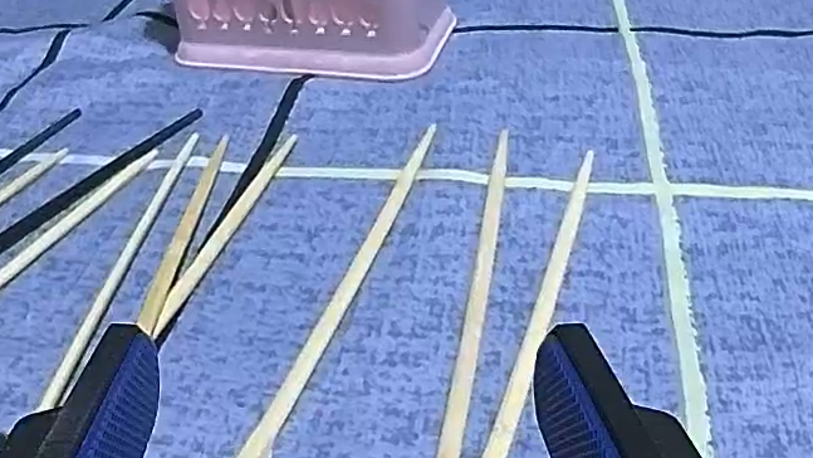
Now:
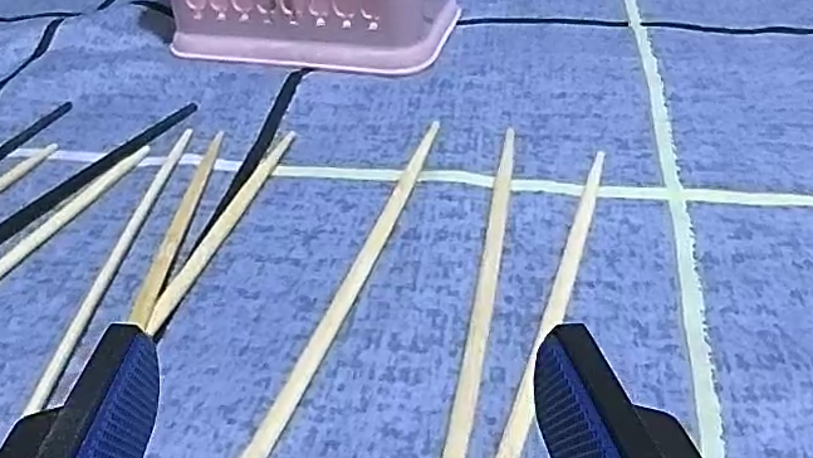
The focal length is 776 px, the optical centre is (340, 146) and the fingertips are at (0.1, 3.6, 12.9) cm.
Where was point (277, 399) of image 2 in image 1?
[283, 384]
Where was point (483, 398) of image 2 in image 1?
[479, 380]
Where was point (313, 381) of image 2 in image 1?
[318, 367]
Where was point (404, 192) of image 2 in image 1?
[403, 191]
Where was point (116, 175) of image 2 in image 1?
[125, 178]
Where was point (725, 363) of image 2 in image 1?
[710, 345]
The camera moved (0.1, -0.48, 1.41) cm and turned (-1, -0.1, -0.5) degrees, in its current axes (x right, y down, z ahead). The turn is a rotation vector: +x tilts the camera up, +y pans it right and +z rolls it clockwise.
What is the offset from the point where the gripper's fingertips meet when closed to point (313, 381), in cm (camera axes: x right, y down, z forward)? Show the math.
In image 1: (318, 367)
Lens distortion: small
With the camera's turn undone = (318, 367) rotated by (1, 0.1, 0.5) degrees = (318, 352)
Disparity in y = 352 - 381 = -29 px
Pixels from centre = 352 - 146 = 206 px
Depth = (focal length * move down - pixels from centre * move ahead) / disparity = (776 * (-0.48) - 206 * 1.41) / (-29) = (-372.48 - 290.46) / (-29) = -662.94 / (-29) = 22.9 cm
Right of the camera: about -0.8 cm
Down from the camera: about 7.1 cm
Offset = (right, down, depth) - fingertips = (-0.8, 7.1, 22.9) - (0.1, 3.6, 12.9) = (-0.9, 3.5, 10.0) cm
Between the fingers? no
